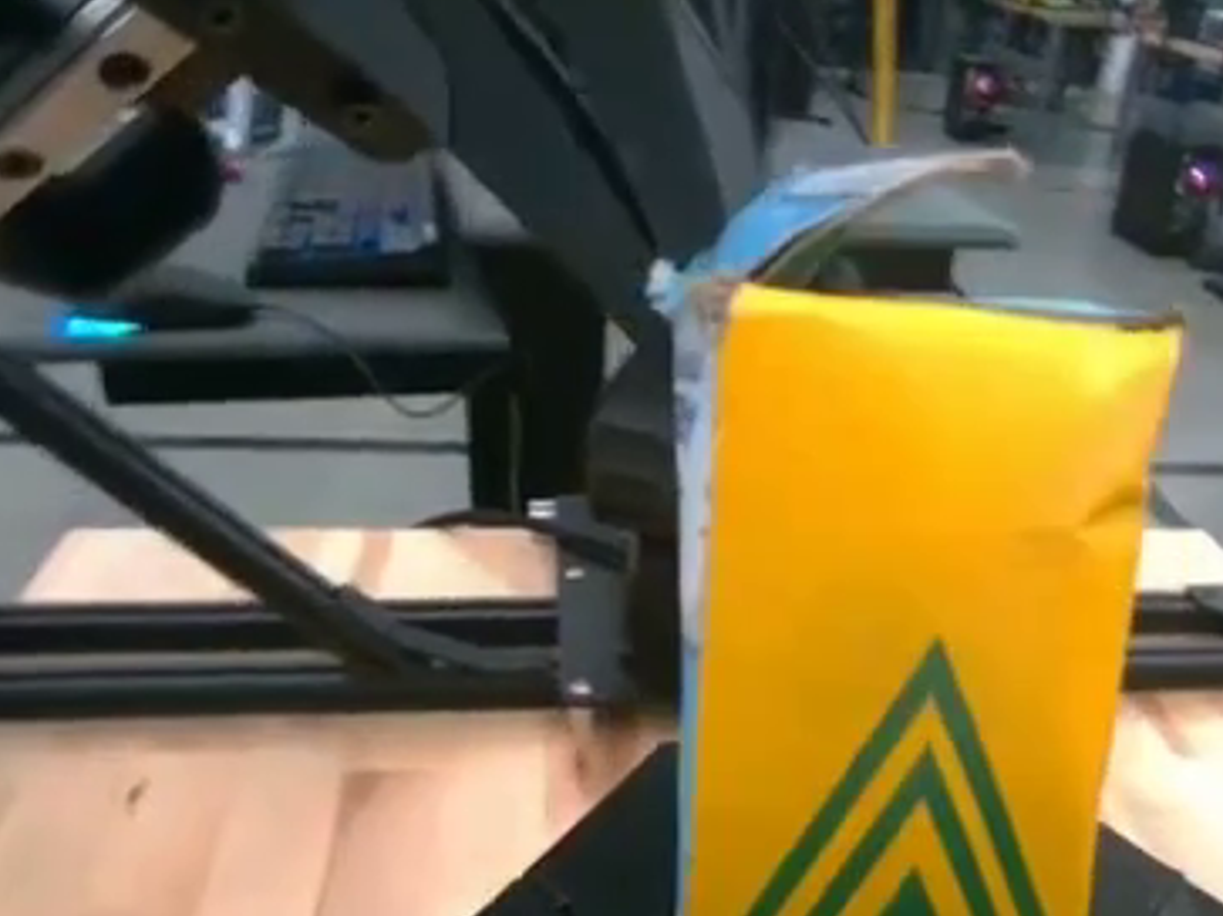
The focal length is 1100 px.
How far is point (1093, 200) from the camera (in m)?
5.274
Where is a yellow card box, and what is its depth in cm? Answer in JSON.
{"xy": [934, 426], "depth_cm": 5.7}
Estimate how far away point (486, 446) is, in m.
0.897
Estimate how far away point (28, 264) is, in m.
0.161
